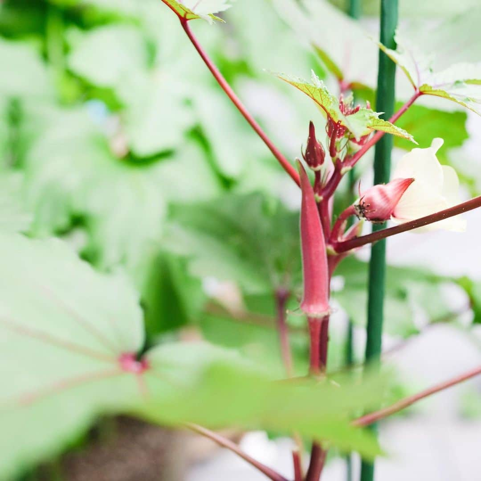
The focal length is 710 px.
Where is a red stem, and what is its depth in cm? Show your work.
Location: (239, 103)
Edges: (179, 16), (299, 184)
Apparent span = √((299 - 179)² + (184 - 16)²) = 206 px
True span ≈ 13.8 cm
Depth = focal length × true span / apparent span = 710 × 13.8 / 206 = 47.6 cm
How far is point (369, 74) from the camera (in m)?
0.602
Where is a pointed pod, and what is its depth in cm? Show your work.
Location: (312, 253)
Edges: (299, 162), (318, 317)
Apparent span = √((318 - 299)² + (317 - 162)²) = 156 px
True span ≈ 9.6 cm
Depth = focal length × true span / apparent span = 710 × 9.6 / 156 = 43.7 cm
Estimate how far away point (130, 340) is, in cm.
43.5
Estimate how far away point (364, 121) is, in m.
0.401
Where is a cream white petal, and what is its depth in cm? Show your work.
Location: (428, 189)
Edges: (419, 149), (436, 229)
Apparent span = √((436 - 419)² + (229 - 149)²) = 82 px
True span ≈ 5.1 cm
Depth = focal length × true span / apparent span = 710 × 5.1 / 82 = 44.2 cm
